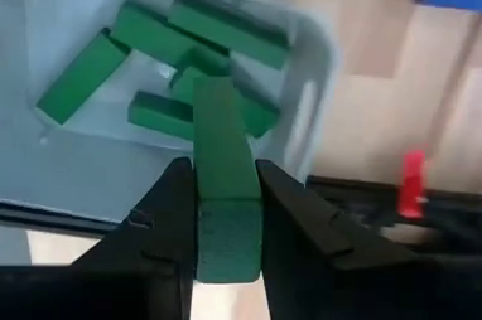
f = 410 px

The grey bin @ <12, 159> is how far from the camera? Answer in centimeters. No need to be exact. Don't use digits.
Twenty-seven centimetres.
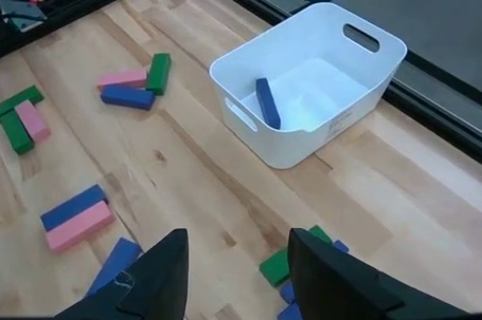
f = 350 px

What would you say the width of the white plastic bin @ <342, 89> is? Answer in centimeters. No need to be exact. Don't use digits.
Twenty-one centimetres.
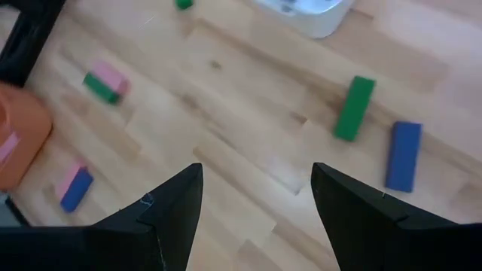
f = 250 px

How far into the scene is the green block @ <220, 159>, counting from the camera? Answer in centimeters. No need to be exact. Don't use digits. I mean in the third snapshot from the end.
Ten centimetres.
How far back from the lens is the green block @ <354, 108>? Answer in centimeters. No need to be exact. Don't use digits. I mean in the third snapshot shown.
Twenty-eight centimetres.
